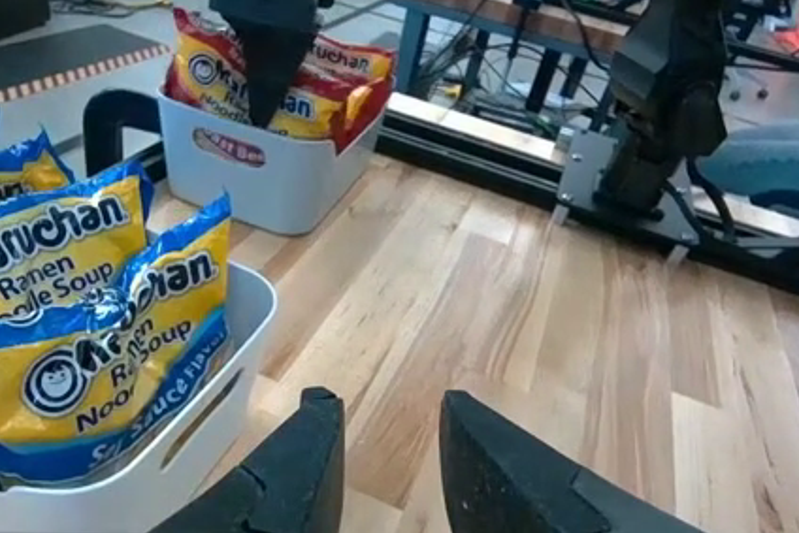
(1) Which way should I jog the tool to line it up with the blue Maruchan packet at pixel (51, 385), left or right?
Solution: Left.
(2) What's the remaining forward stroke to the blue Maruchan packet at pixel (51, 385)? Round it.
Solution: 8 centimetres.
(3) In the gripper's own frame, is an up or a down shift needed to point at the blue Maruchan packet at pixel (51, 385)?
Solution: Down.
